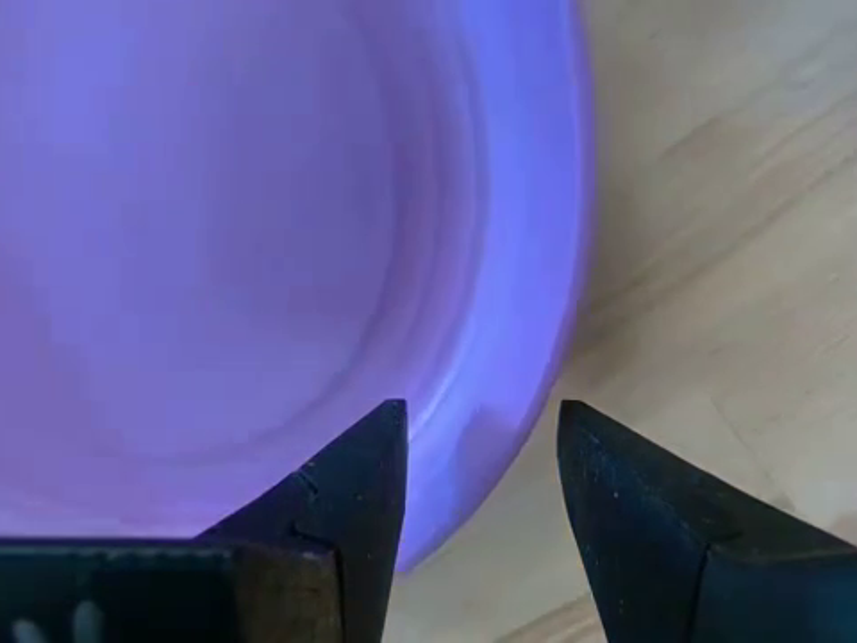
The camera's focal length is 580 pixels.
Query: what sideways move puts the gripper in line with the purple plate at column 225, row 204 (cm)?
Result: left: 5
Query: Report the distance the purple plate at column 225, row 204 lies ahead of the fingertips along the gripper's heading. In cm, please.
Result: 2
